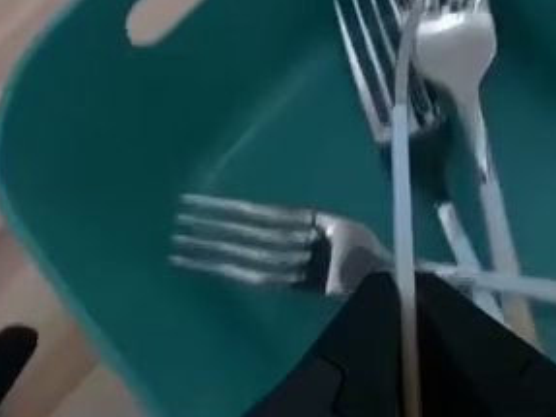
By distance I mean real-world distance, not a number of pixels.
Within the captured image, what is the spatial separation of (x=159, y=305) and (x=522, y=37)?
5.11 inches

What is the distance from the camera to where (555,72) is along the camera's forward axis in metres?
0.18

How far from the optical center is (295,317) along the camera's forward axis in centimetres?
19.4

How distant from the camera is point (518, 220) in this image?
189mm

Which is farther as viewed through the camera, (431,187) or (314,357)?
(431,187)

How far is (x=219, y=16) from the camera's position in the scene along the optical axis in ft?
0.61

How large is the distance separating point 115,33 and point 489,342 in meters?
0.13

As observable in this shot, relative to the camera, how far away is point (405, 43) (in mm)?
174

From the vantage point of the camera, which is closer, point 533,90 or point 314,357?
point 314,357

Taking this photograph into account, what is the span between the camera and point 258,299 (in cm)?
19.7

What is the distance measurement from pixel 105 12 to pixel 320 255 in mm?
81

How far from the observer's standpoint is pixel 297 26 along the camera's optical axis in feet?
0.68

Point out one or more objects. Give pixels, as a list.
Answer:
- slim steel fork (400,134)

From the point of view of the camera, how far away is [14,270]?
0.23 metres

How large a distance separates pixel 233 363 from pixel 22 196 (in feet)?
0.22

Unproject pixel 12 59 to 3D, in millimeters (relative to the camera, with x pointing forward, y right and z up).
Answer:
(256, -102, 58)

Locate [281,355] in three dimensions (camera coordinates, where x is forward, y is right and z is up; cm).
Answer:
(19.0, 0.2, -4.4)

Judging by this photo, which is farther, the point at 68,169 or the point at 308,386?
the point at 68,169
